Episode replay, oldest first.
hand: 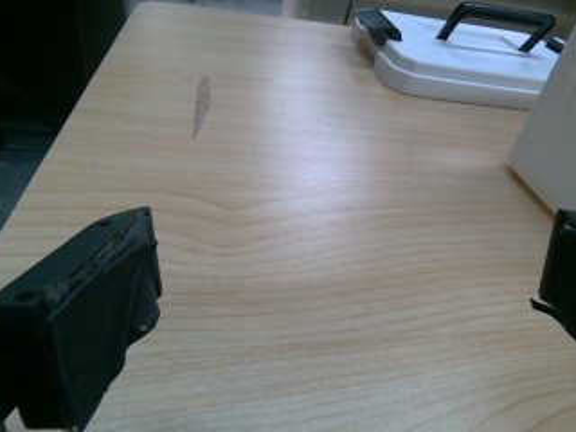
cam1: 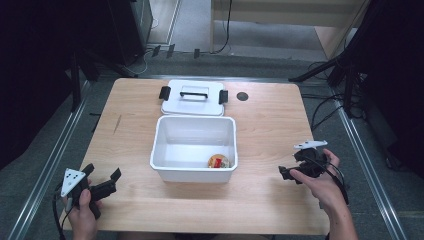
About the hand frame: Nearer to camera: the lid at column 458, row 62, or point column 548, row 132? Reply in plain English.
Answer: Point column 548, row 132 is the nearer one.
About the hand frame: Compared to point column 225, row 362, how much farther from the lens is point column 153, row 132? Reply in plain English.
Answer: Point column 153, row 132 sits 12.8 centimetres further back.
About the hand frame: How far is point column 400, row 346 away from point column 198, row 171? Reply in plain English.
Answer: Best guess: 16.7 centimetres.
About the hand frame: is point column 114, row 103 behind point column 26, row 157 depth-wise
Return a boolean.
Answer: False
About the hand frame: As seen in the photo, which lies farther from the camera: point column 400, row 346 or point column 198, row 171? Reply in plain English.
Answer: My answer is point column 198, row 171.
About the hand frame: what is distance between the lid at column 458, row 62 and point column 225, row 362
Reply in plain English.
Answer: ~38.7 centimetres
